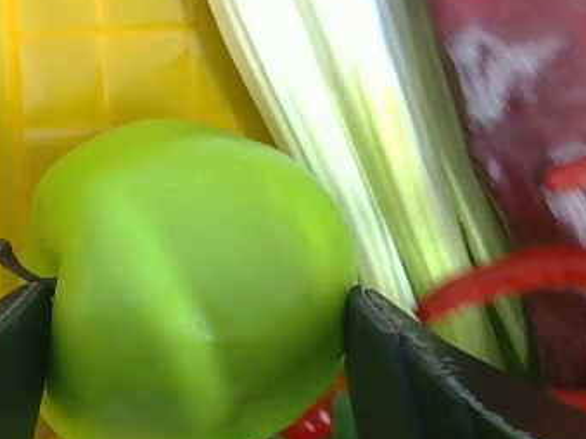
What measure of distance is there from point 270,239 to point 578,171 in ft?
0.216

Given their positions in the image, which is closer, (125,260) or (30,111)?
(125,260)

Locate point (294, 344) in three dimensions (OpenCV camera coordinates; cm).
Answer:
(0.0, 2.5, 13.3)

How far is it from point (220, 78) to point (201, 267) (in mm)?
85

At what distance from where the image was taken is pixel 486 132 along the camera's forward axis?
0.152 meters

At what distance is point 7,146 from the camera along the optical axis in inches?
6.97

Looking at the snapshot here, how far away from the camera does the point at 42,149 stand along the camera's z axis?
0.183m

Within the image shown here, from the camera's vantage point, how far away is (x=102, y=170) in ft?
0.438

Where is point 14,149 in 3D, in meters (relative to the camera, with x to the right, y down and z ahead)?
(-0.077, -0.019, 0.179)

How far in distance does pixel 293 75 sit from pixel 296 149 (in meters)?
0.019

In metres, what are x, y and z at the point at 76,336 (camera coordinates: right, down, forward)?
(-0.041, 0.022, 0.123)

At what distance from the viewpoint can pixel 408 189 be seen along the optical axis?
0.166 metres

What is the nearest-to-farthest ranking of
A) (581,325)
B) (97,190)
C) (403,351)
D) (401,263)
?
1. (403,351)
2. (97,190)
3. (581,325)
4. (401,263)

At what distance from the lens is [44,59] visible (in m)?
0.183

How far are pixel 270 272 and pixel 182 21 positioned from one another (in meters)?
0.095

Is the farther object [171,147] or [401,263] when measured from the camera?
[401,263]

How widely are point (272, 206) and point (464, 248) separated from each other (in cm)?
5.6

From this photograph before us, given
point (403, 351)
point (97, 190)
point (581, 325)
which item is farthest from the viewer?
point (581, 325)

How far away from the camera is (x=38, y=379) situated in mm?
129

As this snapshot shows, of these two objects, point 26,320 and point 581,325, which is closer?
point 26,320

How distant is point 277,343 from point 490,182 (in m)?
0.061

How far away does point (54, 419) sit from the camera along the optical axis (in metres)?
0.133

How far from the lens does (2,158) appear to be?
176 mm
